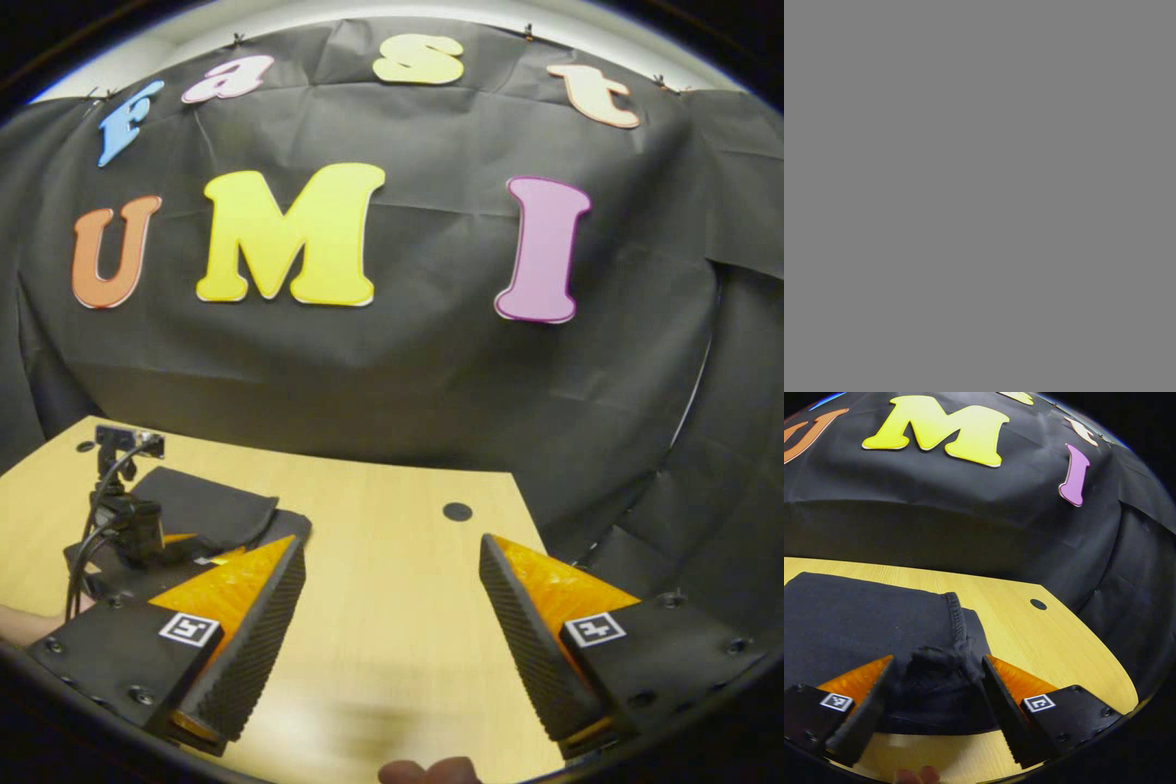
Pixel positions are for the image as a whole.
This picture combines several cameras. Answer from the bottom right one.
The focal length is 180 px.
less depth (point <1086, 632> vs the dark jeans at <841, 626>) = dark jeans at <841, 626>
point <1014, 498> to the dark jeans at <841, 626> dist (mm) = 430
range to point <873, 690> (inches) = 3
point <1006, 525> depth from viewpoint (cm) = 39
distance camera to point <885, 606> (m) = 0.23
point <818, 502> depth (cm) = 19
